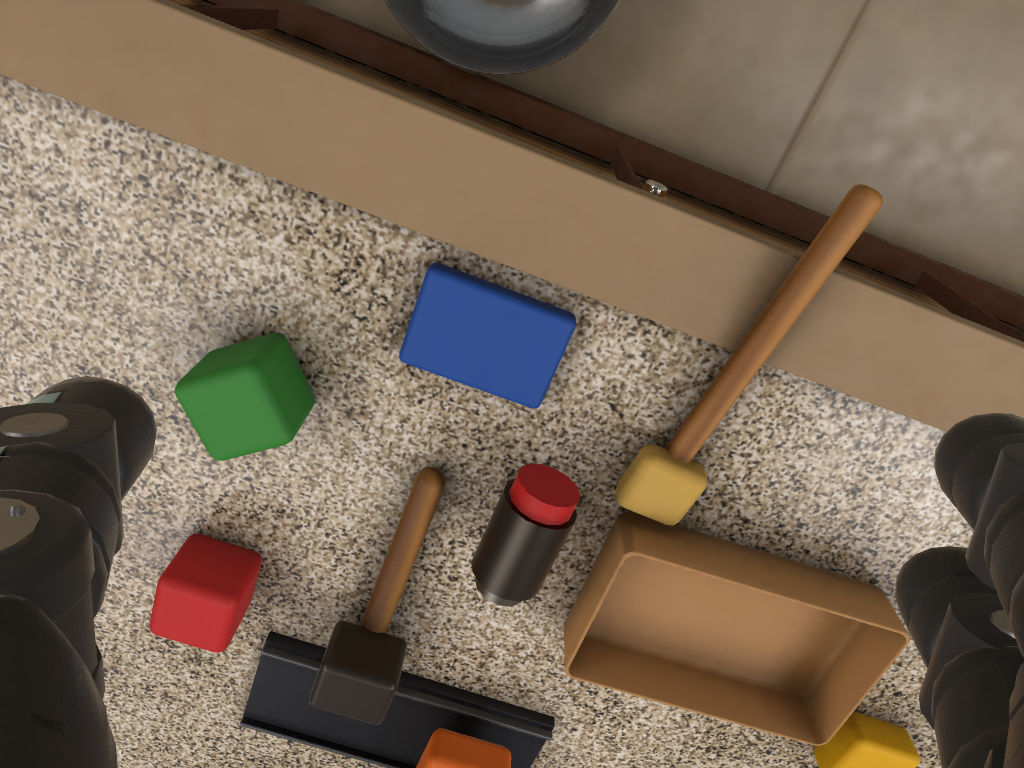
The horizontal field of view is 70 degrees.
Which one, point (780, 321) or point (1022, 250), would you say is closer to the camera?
point (780, 321)

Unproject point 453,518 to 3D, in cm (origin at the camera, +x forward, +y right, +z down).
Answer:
(55.1, -4.4, 10.2)

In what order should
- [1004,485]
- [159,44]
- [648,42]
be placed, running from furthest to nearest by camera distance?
[648,42]
[159,44]
[1004,485]

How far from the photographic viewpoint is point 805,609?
0.569 meters

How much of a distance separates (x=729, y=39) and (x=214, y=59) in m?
1.078

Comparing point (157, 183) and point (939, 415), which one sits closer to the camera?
point (157, 183)

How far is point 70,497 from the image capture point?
107 millimetres

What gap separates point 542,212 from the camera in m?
0.433

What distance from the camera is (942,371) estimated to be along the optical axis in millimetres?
466

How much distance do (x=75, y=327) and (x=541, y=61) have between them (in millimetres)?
898

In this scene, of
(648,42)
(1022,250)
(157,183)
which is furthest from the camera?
(1022,250)

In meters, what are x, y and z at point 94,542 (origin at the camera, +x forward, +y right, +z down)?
(0.104, -0.060, 0.023)

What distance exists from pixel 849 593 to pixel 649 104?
3.296ft

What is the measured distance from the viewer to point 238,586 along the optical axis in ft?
1.755

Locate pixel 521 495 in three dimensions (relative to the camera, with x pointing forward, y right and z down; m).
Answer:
(0.461, 0.006, 0.071)

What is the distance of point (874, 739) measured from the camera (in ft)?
1.953

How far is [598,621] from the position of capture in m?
0.586

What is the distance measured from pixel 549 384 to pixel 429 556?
18.5 centimetres

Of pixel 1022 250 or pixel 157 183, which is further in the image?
pixel 1022 250

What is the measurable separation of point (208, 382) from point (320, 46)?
3.218 feet

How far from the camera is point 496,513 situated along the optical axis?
0.478 meters

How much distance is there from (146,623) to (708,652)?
47.2 centimetres

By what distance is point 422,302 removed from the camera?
455 millimetres
